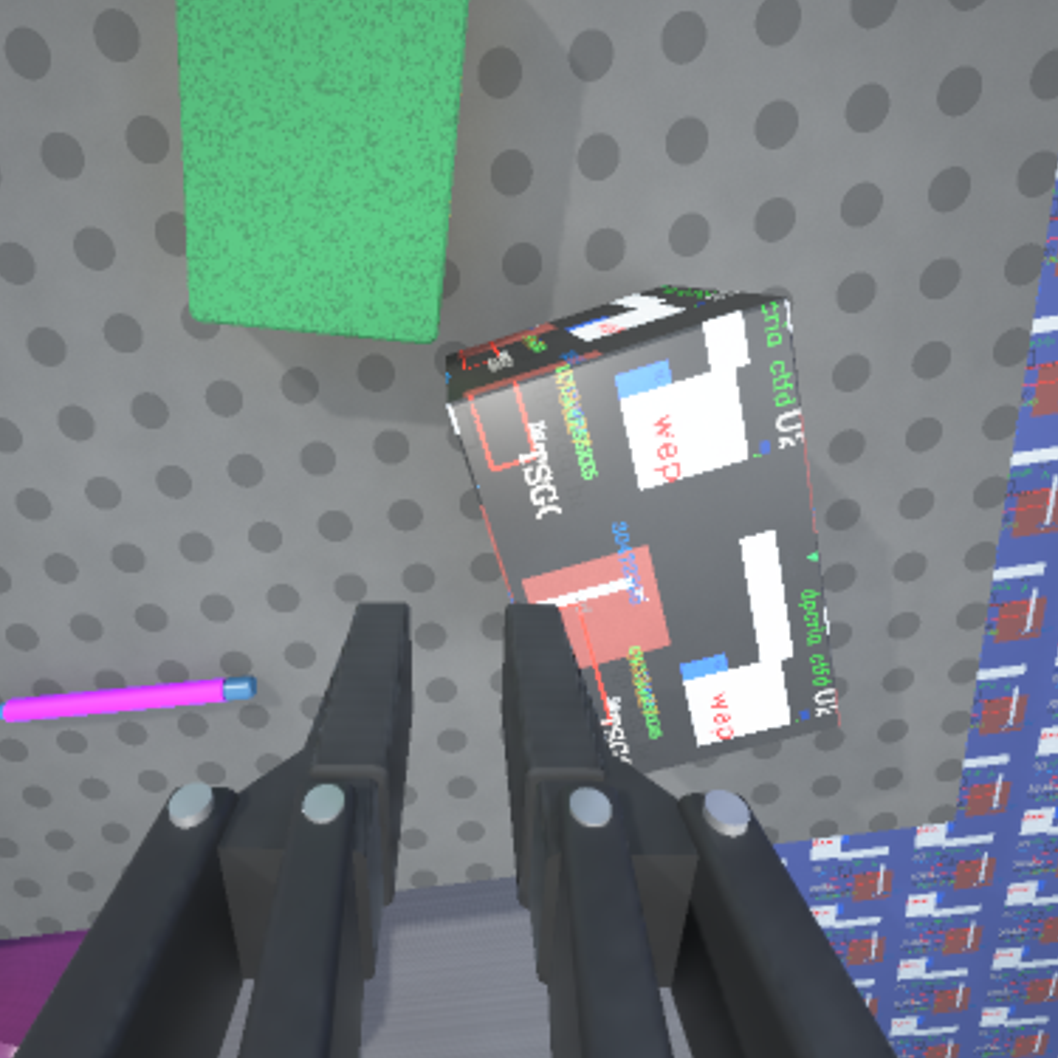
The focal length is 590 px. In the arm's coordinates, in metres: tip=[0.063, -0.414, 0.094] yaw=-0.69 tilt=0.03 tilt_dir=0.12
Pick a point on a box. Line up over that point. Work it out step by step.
Box: pixel (658, 514)
Where the gripper would land: (451, 471)
Error right in the picture ≈ 0.048 m
Error up in the picture ≈ 0.015 m, after correcting for the viewing angle (in raw pixels, the point is below the landing spot)
Picture right, in the arm's axes = (cos(yaw), sin(yaw)) = (cos(-0.69), sin(-0.69)) = (0.771, -0.637)
Picture up, in the arm's axes = (-sin(yaw), cos(yaw)) = (0.637, 0.771)
Move = error right × picture right + error up × picture up = 0.048 × (0.771, -0.637) + 0.015 × (0.637, 0.771) = (0.047, -0.019) m
Goal = tip + move = (0.063, -0.414) + (0.047, -0.019) = (0.110, -0.433) m
Distance to move = √(0.047² + (-0.019)²) = 0.051 m
Already lined up (within 0.02 m)? 0.051 ≥ 0.02, so no
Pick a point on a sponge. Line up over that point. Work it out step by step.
Sponge: pixel (320, 80)
Where the gripper would land: (451, 471)
Error right in the picture ≈ -0.033 m
Error up in the picture ≈ 0.114 m
Picture right, in the arm's axes = (cos(yaw), sin(yaw)) = (cos(-0.69), sin(-0.69)) = (0.771, -0.637)
Picture up, in the arm's axes = (-sin(yaw), cos(yaw)) = (0.637, 0.771)
Move = error right × picture right + error up × picture up = -0.033 × (0.771, -0.637) + 0.114 × (0.637, 0.771) = (0.047, 0.109) m
Goal = tip + move = (0.063, -0.414) + (0.047, 0.109) = (0.110, -0.305) m
Distance to move = √(0.047² + 0.109²) = 0.119 m
Already lined up (within 0.02 m)? 0.119 ≥ 0.02, so no
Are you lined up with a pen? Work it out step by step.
Pen: pixel (125, 698)
Where the gripper would land: (451, 471)
Error right in the picture ≈ -0.130 m
Error up in the picture ≈ -0.093 m
Picture right, in the arm's axes = (cos(yaw), sin(yaw)) = (cos(-0.69), sin(-0.69)) = (0.771, -0.637)
Picture up, in the arm's axes = (-sin(yaw), cos(yaw)) = (0.637, 0.771)
Move = error right × picture right + error up × picture up = -0.130 × (0.771, -0.637) + (-0.093) × (0.637, 0.771) = (-0.159, 0.011) m
Goal = tip + move = (0.063, -0.414) + (-0.159, 0.011) = (-0.096, -0.403) m
Distance to move = √((-0.159)² + 0.011²) = 0.159 m
Lined up (within 0.02 m)? 0.159 ≥ 0.02, so no
